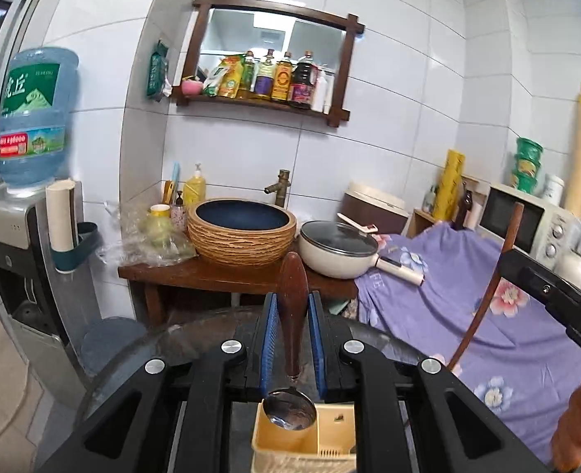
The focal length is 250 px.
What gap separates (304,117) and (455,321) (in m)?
0.998

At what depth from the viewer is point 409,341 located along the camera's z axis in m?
0.713

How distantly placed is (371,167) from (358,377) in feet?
3.951

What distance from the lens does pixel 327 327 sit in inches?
3.55

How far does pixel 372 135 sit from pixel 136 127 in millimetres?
998

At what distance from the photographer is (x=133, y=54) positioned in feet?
1.582

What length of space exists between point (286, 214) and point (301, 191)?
240 mm

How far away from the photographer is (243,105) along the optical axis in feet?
3.064

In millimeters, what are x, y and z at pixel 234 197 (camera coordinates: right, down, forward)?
(-249, -173, 1104)

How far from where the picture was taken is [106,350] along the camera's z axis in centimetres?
60.8

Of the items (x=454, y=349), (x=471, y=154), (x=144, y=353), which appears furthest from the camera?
(x=471, y=154)

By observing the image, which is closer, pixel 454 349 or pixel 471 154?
pixel 454 349

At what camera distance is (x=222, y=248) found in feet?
2.410

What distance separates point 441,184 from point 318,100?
2.387 ft

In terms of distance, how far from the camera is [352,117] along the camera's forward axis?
104.3cm

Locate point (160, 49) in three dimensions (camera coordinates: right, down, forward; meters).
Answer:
(-0.443, -0.627, 0.596)

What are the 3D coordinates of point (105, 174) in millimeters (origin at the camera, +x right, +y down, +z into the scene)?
(-567, -187, 604)

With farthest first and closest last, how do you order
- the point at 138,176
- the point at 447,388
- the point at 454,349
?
the point at 138,176 → the point at 454,349 → the point at 447,388

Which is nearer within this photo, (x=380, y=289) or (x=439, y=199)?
(x=380, y=289)

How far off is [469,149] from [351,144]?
0.677 m

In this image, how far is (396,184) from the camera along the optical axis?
1.200m

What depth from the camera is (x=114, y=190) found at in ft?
2.066

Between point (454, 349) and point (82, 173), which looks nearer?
point (82, 173)
